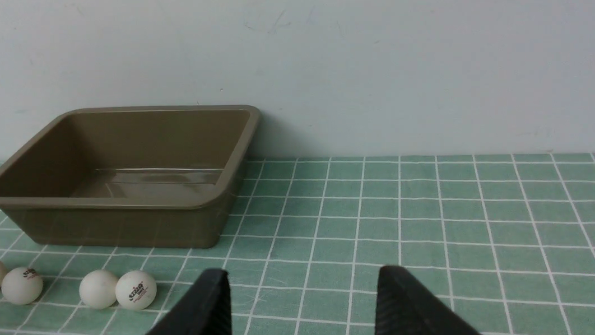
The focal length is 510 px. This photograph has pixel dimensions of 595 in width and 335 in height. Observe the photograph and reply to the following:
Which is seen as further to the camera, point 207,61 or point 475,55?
point 207,61

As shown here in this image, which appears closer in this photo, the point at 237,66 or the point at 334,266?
the point at 334,266

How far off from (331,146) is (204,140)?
0.181 metres

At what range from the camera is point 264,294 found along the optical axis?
0.524 meters

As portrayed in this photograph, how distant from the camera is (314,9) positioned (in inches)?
24.54

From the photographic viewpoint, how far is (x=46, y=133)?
0.689 metres

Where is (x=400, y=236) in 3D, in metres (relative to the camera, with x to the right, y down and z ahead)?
(0.116, 0.078, 0.576)

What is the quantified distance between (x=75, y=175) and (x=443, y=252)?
0.517 m

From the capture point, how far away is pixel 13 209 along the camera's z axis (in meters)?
0.582

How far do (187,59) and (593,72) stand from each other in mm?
506

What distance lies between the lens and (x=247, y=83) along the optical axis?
69.3 centimetres

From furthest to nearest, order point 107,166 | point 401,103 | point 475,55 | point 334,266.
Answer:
point 107,166 > point 401,103 > point 475,55 > point 334,266

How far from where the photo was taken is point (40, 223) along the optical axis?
594 mm

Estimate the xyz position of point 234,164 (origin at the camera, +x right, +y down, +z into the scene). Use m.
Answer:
(-0.071, -0.003, 0.573)

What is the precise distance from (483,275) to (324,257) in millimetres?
163

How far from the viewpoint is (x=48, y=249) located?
62.7 centimetres

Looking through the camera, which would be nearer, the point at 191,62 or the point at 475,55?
the point at 475,55

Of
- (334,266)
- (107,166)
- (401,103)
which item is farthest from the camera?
(107,166)

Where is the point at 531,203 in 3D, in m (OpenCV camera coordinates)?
(0.273, 0.042, 0.601)

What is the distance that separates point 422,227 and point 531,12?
274mm

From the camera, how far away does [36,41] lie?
70.6 cm

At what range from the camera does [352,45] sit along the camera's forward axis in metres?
0.642

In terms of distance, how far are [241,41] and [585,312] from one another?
484mm
